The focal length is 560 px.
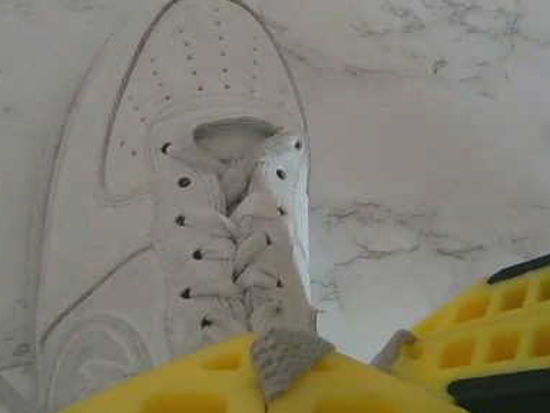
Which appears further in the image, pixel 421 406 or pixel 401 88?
pixel 401 88

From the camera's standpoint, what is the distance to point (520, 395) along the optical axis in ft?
0.376

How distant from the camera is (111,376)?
0.471 feet

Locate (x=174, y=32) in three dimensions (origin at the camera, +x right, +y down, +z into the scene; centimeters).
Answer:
(-3.7, -6.5, 20.5)

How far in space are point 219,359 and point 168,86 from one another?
0.129 metres

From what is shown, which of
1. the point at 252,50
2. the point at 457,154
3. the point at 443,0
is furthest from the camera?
the point at 443,0

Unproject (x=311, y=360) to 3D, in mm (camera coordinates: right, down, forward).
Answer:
(5, 22, 83)

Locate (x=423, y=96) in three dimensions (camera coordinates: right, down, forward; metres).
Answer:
(0.081, -0.060, 0.308)

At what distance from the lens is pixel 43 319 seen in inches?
6.72

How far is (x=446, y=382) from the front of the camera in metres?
0.134

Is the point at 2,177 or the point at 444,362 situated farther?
the point at 2,177

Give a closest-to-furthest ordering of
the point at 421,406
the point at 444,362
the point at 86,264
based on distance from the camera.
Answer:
1. the point at 421,406
2. the point at 444,362
3. the point at 86,264

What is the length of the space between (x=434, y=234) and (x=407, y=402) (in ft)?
0.719

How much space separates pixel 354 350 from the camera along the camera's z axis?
0.246 meters

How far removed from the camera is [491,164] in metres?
0.310

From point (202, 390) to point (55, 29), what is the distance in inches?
8.59

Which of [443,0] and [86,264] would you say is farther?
[443,0]

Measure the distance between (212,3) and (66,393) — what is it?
0.148m

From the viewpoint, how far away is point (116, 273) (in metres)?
0.164

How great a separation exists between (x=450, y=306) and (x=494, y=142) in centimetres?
18.1

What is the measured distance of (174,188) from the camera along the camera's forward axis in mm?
171

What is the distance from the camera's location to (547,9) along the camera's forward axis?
374mm
